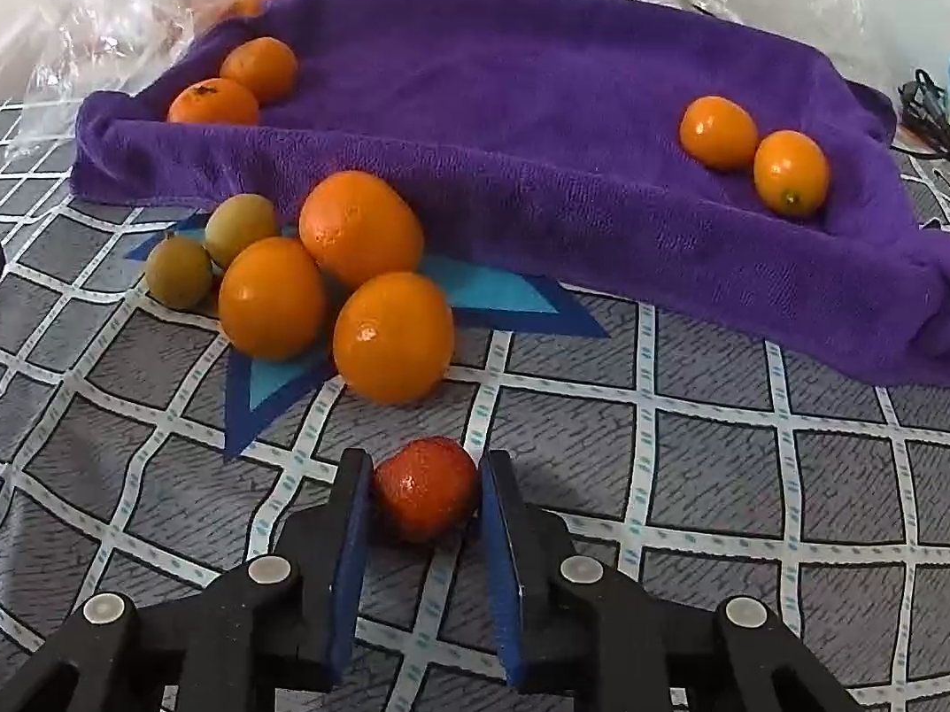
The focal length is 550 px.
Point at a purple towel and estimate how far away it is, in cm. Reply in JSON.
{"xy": [520, 114], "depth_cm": 22.9}
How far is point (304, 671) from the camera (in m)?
0.062
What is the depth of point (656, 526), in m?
0.114
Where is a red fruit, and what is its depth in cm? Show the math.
Pixel: (426, 485)
Endpoints: (383, 511), (473, 462)
Size in the image = √((473 − 383)² + (511 − 462)²) = 102 px
Real size ≈ 2.1 cm
Distance from the camera = focal length × real size / size in the image = 550 × 2.1 / 102 = 11.3 cm
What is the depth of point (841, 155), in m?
0.171
